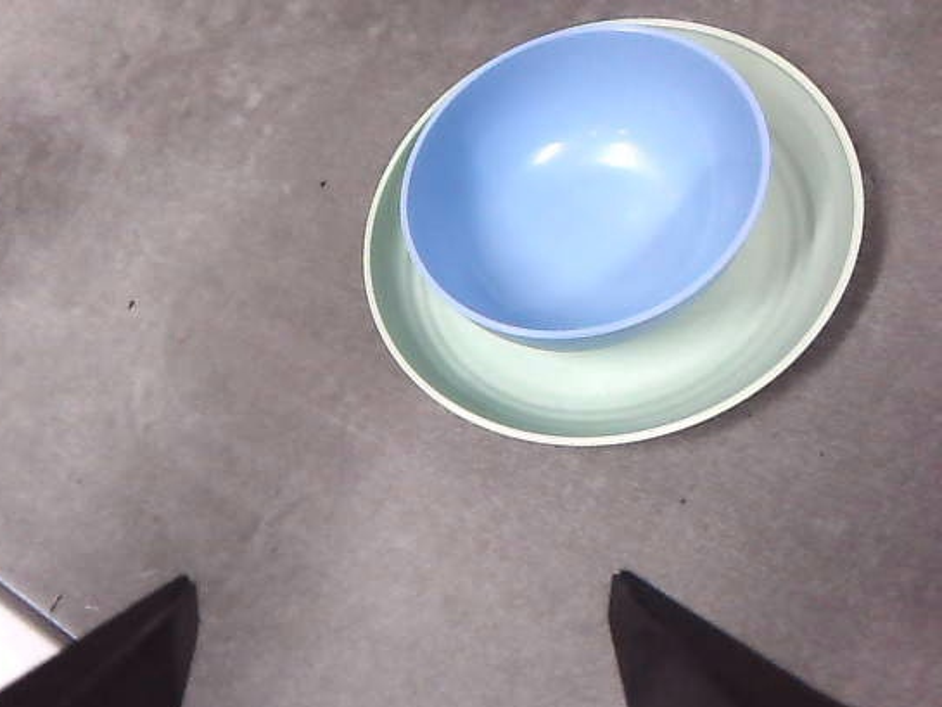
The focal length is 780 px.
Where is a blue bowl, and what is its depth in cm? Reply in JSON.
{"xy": [586, 180], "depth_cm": 36.4}
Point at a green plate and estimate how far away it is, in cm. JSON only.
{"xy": [683, 367], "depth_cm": 31.9}
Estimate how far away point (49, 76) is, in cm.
51.3
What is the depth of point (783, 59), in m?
0.356
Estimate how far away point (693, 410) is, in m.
0.294
